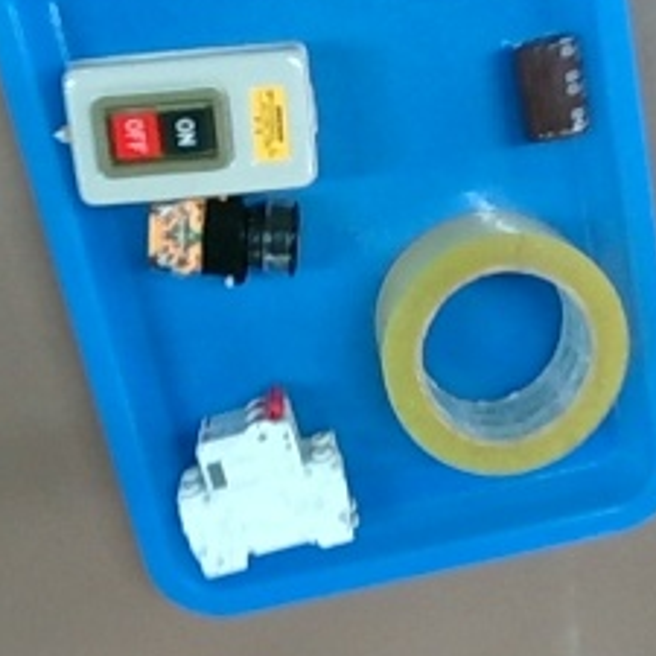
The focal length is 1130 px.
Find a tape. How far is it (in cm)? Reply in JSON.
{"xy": [529, 430], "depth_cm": 51.6}
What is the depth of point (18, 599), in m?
0.57
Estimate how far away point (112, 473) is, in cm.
55.5
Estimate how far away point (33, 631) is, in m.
0.58
